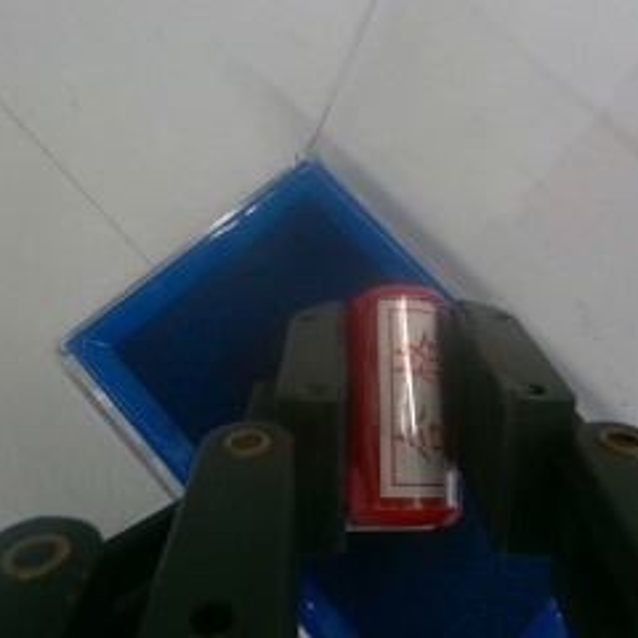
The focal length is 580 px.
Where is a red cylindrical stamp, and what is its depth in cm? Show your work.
Pixel: (405, 495)
Edges: (400, 285), (404, 524)
Size in the image = sqrt((404 - 400)^2 + (524 - 285)^2) = 239 px
True size: about 3.7 cm
Depth = focal length * true size / size in the image = 580 * 3.7 / 239 = 9.0 cm
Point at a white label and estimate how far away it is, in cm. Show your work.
Pixel: (413, 445)
Edges: (408, 298), (413, 495)
Size in the image = sqrt((413 - 408)^2 + (495 - 298)^2) = 197 px
True size: about 3.1 cm
Depth = focal length * true size / size in the image = 580 * 3.1 / 197 = 9.1 cm
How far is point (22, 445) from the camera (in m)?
0.149
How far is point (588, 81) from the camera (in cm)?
20.2
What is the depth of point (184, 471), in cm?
13.7
